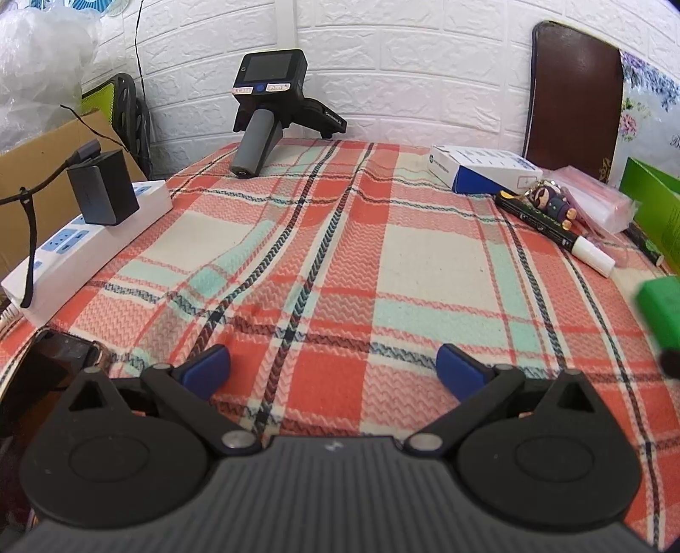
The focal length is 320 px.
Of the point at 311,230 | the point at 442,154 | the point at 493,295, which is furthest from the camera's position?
the point at 442,154

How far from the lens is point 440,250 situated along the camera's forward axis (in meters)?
0.213

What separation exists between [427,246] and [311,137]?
34.2cm

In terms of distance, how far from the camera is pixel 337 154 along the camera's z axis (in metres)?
0.382

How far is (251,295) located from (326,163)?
0.740ft

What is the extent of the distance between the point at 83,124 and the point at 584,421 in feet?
1.756

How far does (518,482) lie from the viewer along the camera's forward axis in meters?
0.043

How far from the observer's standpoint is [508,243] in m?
0.220

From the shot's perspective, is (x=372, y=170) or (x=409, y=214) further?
(x=372, y=170)

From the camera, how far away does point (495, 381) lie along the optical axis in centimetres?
8.1

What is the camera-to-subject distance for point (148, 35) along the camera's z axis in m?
0.395

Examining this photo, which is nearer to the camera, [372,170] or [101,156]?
[101,156]

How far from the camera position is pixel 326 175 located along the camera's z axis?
0.321m

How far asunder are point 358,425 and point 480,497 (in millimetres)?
81

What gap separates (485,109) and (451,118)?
0.058 meters

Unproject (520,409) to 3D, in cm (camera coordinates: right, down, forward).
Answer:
(5.6, 4.0, 7.5)

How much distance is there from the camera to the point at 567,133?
35.7 cm

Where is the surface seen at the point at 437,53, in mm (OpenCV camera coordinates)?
(155, -324, 363)

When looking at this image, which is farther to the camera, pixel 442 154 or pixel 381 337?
pixel 442 154

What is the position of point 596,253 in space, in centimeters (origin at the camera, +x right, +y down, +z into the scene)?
(21.3, -1.7, 18.8)

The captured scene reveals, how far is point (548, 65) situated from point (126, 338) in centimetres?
58.1

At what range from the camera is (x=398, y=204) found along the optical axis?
26.5cm

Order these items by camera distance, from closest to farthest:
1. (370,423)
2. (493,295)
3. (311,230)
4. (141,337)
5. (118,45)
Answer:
(370,423) < (141,337) < (493,295) < (311,230) < (118,45)
